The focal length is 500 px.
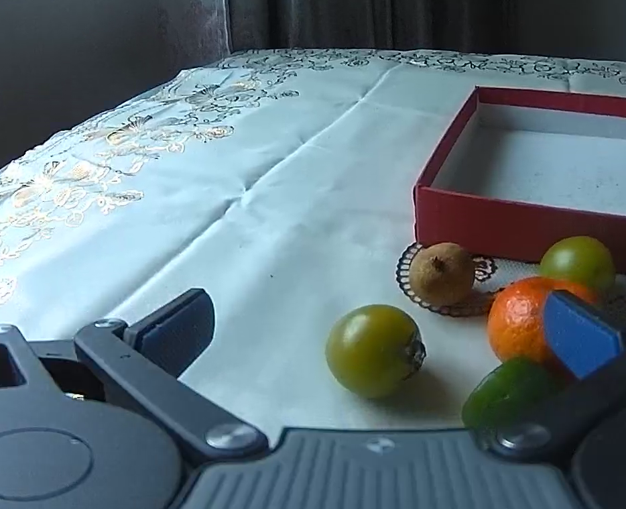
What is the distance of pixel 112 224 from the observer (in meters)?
0.309

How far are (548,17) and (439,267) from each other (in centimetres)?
122.4

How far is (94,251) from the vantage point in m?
0.284

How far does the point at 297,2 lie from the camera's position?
2.439 feet

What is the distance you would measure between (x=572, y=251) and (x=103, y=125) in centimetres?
46.4

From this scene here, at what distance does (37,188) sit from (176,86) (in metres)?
0.287

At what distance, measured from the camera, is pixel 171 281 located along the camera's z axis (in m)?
0.254

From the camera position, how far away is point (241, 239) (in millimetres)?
282

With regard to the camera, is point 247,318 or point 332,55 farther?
point 332,55

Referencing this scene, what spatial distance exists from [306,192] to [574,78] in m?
0.361

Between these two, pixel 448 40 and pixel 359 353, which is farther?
pixel 448 40

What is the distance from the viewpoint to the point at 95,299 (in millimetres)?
246

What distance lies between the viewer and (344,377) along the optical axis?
0.574 feet

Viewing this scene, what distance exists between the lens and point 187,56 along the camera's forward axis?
2.591 ft

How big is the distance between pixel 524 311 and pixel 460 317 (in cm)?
4.6

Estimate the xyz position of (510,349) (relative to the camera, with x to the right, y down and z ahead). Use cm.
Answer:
(6.8, 3.5, 16.5)

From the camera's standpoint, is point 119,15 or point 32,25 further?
point 119,15

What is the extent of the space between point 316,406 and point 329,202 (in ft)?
0.504

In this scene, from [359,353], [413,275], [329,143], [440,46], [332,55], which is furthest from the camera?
[440,46]

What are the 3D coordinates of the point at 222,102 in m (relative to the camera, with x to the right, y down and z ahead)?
(-0.099, -0.159, 0.513)

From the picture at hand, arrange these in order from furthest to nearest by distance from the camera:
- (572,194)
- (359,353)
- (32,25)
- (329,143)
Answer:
(32,25)
(329,143)
(572,194)
(359,353)

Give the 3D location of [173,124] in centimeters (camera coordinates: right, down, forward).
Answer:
(-13.8, -12.2, 46.3)

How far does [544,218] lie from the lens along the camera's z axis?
211mm
